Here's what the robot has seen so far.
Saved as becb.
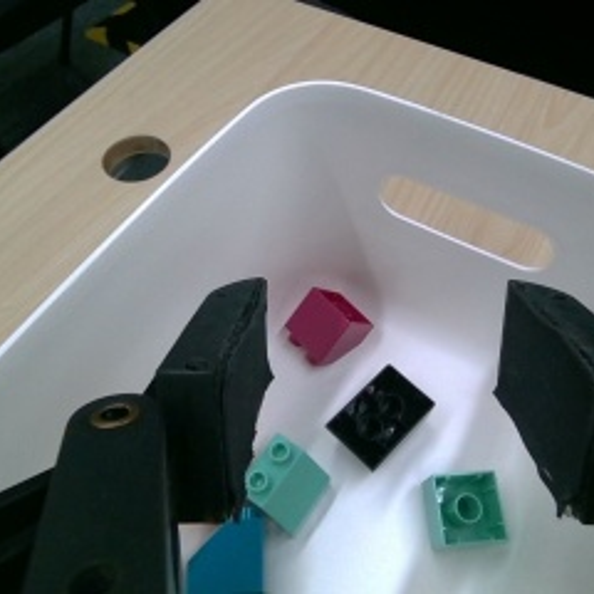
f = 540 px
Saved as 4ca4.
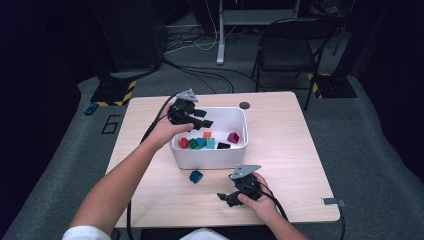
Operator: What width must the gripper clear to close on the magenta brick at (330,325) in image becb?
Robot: Just about 37 mm.
